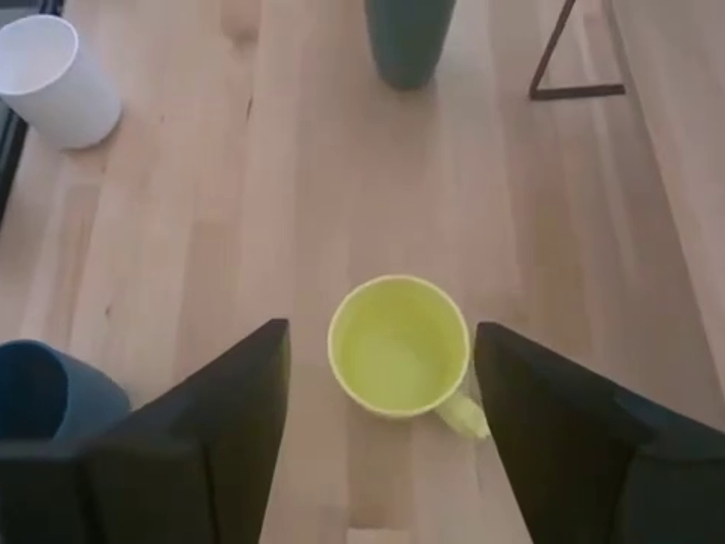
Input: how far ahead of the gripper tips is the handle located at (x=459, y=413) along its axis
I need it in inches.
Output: 6.0 in
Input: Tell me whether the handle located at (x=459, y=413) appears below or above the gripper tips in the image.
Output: below
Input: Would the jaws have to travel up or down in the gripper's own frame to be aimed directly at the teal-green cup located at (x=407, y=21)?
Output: up
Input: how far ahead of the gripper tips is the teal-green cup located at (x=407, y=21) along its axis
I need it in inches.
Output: 13.3 in
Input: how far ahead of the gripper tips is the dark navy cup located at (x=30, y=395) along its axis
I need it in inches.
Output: 7.7 in
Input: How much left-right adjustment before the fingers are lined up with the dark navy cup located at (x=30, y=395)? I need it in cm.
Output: left by 23.0 cm
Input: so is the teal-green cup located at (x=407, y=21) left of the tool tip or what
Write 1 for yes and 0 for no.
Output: 0
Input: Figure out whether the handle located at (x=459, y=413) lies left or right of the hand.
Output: right
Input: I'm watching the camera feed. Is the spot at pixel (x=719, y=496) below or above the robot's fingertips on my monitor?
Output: below
